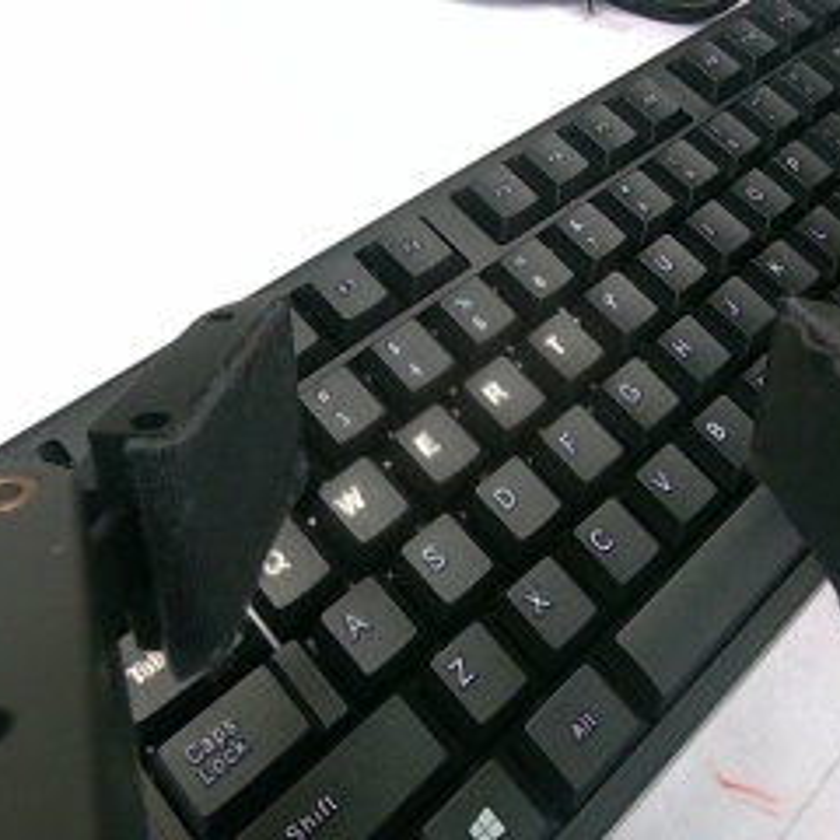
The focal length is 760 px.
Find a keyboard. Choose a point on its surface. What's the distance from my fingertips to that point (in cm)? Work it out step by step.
Where the fingertips would meet: at (513, 386), depth ≈ 10.8 cm
Keyboard: at (537, 568), depth ≈ 14.6 cm
Forward = object depth - fingertip depth = 14.6 - 10.8 = 3.8 cm
Right of the fingertips ≈ 0.6 cm
Down from the fingertips ≈ 3.3 cm
Total distance = √(forward² + right² + down²) = √(3.8² + 0.6² + 3.3²) = 5.1 cm
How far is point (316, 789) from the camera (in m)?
0.124
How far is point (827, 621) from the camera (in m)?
0.170
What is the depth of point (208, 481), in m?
0.081
